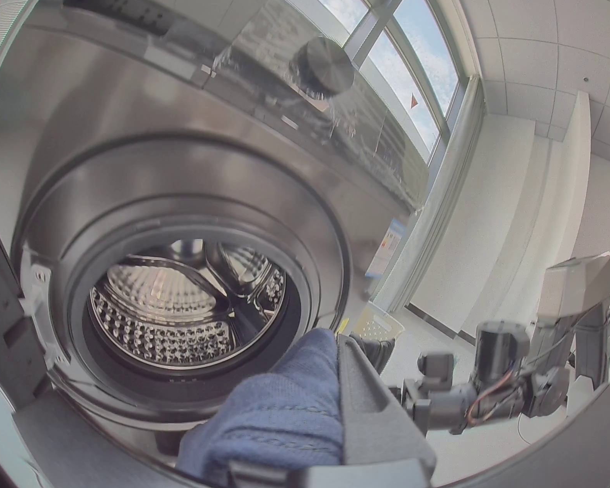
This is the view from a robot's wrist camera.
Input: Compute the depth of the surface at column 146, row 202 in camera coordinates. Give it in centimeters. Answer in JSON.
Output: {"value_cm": 13.9}
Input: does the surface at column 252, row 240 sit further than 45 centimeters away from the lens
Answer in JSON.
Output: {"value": false}
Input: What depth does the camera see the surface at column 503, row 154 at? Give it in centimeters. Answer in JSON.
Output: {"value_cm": 151.9}
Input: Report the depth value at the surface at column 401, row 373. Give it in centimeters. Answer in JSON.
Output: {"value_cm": 100.8}
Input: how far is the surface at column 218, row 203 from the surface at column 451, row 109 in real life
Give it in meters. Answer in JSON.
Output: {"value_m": 2.595}
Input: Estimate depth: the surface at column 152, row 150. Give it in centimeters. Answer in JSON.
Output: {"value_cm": 12.3}
